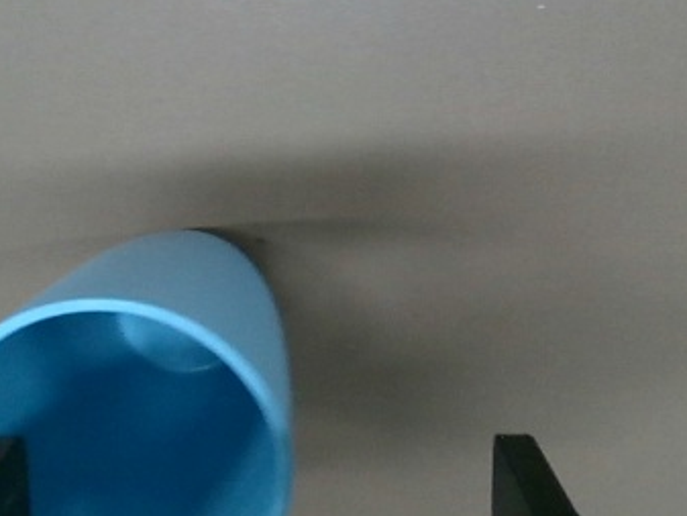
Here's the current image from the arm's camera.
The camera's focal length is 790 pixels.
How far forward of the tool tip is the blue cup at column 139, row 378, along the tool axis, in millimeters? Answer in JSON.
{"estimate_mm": 81}
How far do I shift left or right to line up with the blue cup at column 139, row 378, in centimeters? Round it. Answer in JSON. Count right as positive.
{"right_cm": -4}
